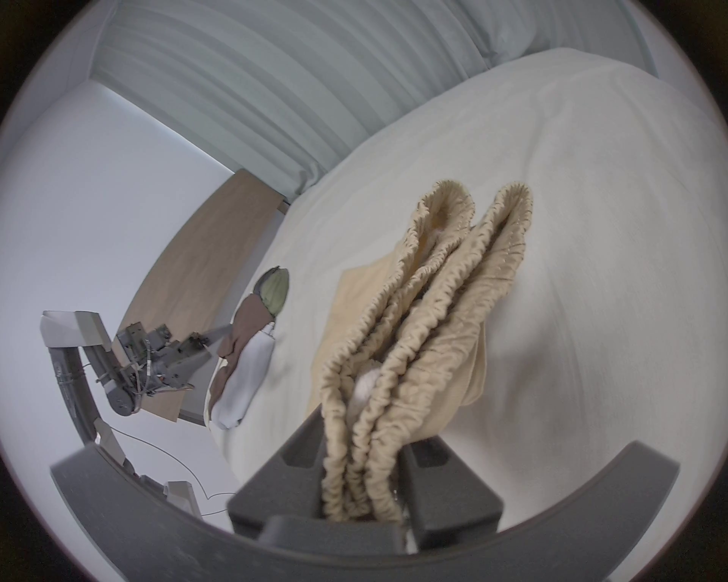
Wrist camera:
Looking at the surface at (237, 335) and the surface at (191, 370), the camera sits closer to the surface at (191, 370).
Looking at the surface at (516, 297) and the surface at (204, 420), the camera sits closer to the surface at (516, 297).
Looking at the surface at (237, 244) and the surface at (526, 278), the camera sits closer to the surface at (526, 278).
